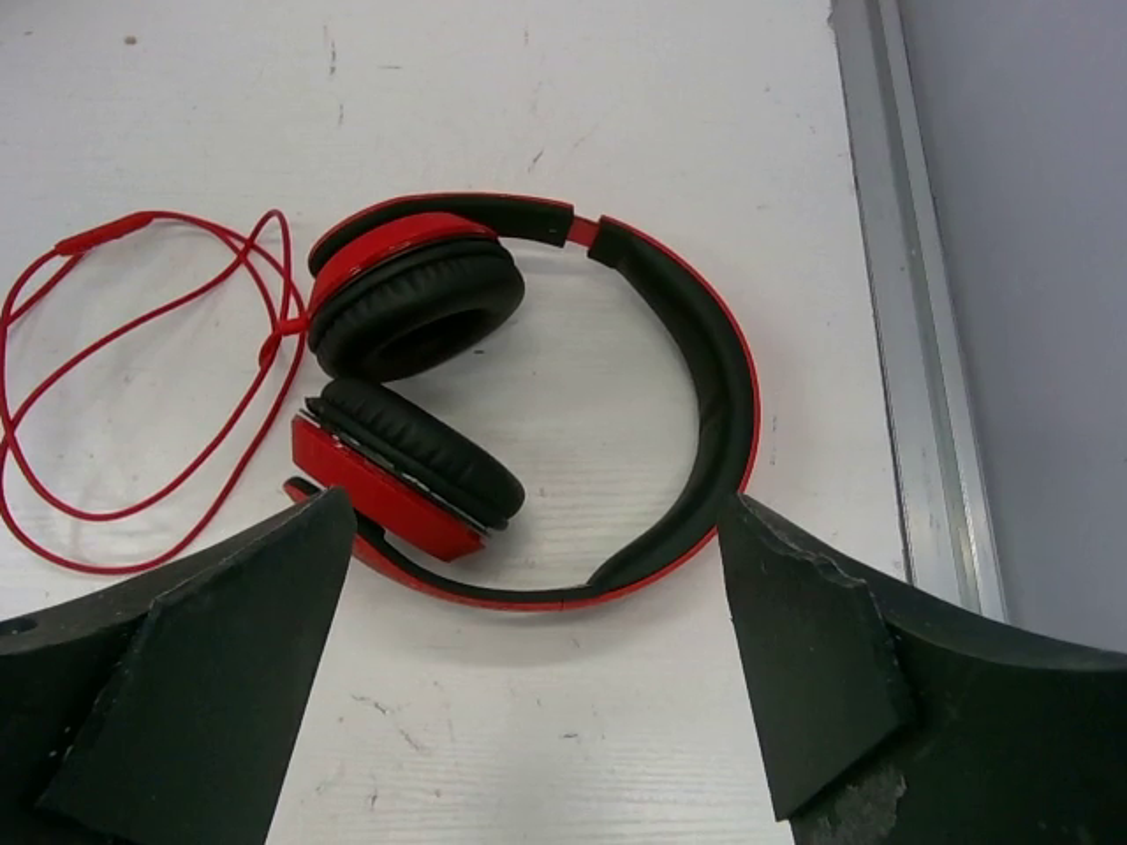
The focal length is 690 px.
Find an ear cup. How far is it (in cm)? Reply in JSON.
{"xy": [425, 449], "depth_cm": 23.4}
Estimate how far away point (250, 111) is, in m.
0.364
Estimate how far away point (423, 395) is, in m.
0.323
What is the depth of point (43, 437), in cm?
31.5
